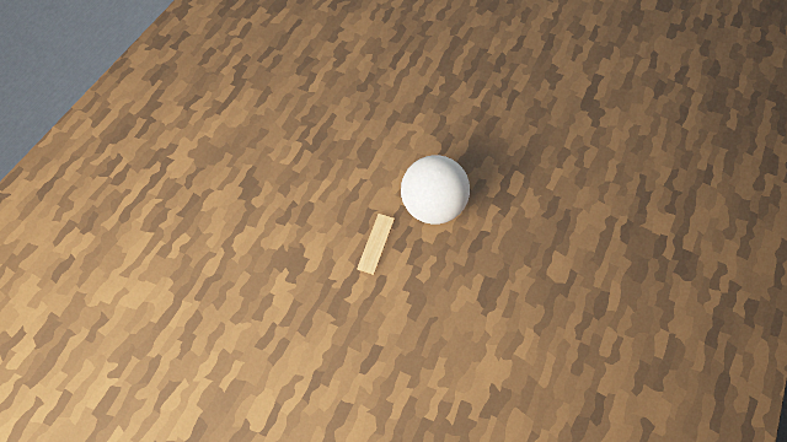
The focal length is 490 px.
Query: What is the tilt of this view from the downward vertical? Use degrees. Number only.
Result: 24
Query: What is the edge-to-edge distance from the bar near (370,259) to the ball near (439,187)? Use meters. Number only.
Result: 0.019
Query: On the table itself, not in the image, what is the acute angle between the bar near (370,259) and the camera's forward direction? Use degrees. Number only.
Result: 18
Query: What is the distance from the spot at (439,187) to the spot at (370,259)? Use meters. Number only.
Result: 0.100
